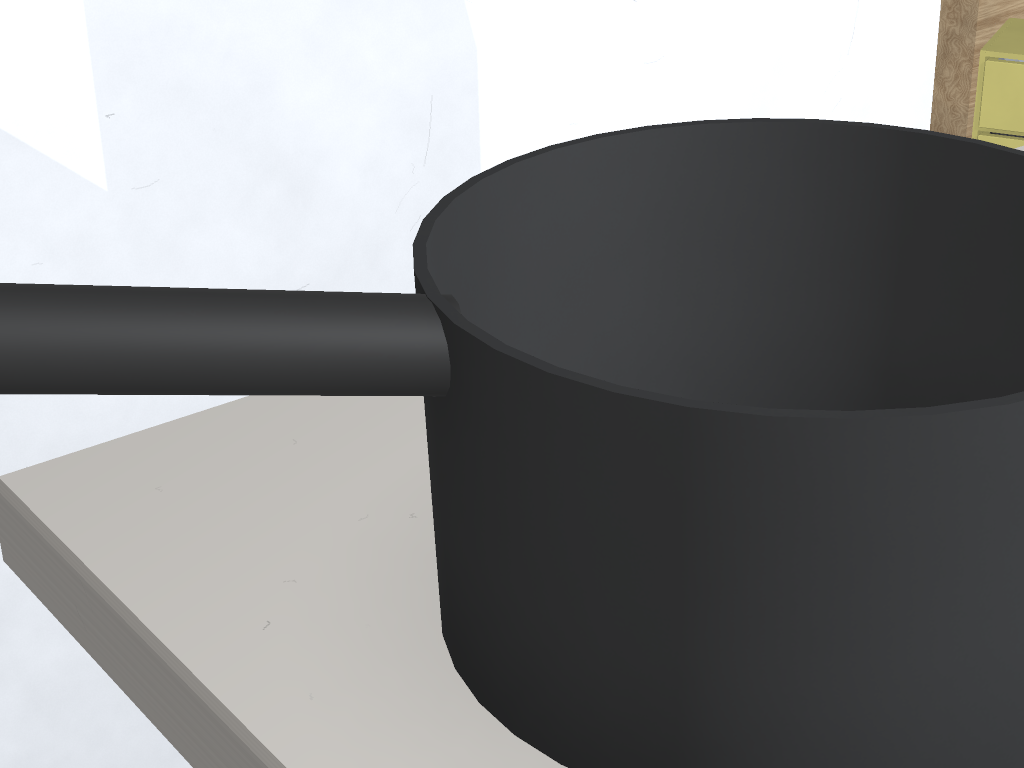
If I'm looking through this camera, how far away is pixel <919, 390> in cm? Leave out the unit. 48.7
Distance of pixel <71, 289> from the lens in cm? Leave out the unit. 34.8
Estimate depth: pixel <817, 626>. [cm] Leave out the unit. 34.4
Looking at this photo, what's the depth of pixel <927, 357> in cm? Leave out the unit. 48.2
Roughly how much farther back than pixel <768, 738> is pixel <221, 417> in cm? Leave out the unit. 17.5
I want to know how far pixel <447, 450> is from the camera. [cm] Leave out the unit. 38.5
Kindly provide the distance between pixel <221, 417> and pixel <927, 357>. [cm] Leave out the unit. 20.5
Say how far pixel <919, 390> is from pixel <447, 450>. [cm] Leave out the unit. 16.2
